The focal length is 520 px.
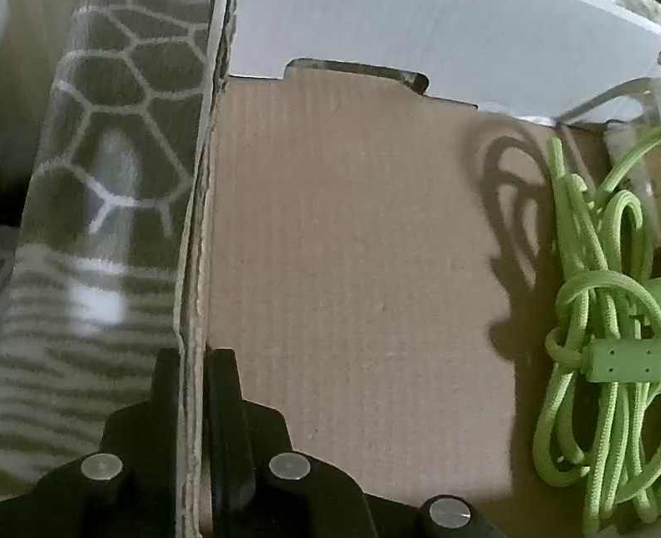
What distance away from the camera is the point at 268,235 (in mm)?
149

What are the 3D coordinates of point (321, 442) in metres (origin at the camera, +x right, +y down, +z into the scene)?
(-0.001, 0.046, 0.132)

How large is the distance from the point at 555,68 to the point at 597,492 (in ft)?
0.47

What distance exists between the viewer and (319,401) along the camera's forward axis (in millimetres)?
136

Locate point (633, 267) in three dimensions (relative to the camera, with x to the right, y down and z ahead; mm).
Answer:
(115, 1, 170)

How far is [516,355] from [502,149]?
7.6 centimetres

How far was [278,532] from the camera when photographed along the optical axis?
7.0 centimetres

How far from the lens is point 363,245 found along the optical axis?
155mm

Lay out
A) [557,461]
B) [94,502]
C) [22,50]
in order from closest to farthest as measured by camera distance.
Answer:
[94,502] → [557,461] → [22,50]

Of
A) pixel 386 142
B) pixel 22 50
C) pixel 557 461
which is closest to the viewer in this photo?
pixel 557 461

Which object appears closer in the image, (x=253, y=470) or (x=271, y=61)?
(x=253, y=470)

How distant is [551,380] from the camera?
15.2 centimetres

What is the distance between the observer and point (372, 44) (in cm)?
15.7

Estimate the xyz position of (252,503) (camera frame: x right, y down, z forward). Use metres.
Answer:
(-0.010, 0.036, 0.074)

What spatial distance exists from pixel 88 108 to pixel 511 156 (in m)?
0.15

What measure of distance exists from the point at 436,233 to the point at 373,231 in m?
0.02

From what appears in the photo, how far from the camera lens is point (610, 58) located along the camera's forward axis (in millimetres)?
165

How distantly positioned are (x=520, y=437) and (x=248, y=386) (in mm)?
87

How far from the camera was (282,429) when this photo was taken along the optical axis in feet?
0.30

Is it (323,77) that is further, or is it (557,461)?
(323,77)

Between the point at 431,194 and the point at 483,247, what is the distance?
25 millimetres

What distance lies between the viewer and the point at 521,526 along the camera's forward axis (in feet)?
0.46

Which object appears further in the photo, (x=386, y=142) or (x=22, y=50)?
(x=22, y=50)
